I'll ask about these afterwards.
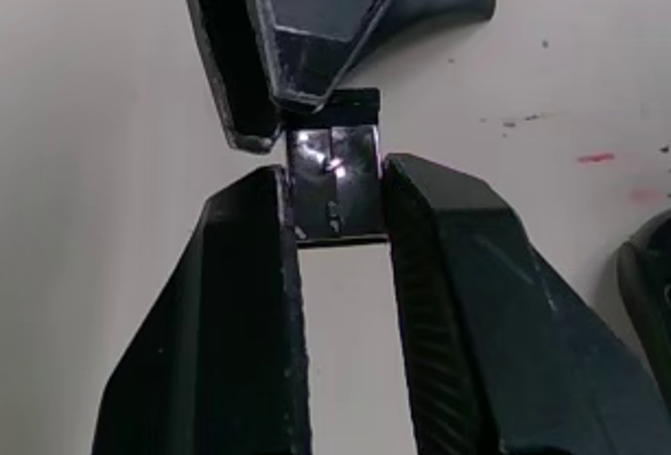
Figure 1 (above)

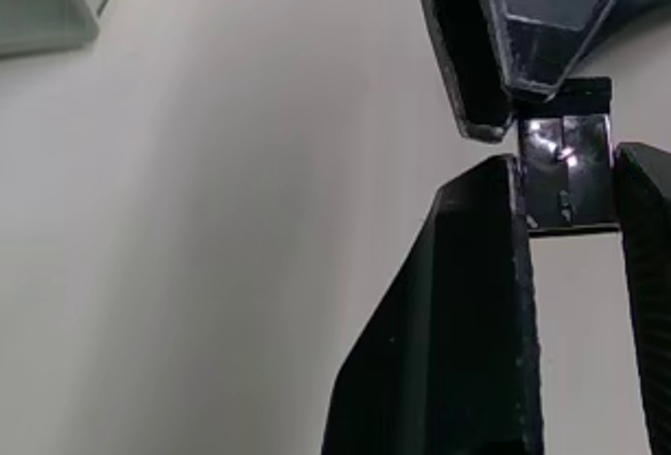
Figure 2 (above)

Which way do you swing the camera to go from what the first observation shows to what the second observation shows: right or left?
Left.

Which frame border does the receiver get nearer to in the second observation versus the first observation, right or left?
Right.

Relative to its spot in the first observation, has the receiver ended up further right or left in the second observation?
Right.

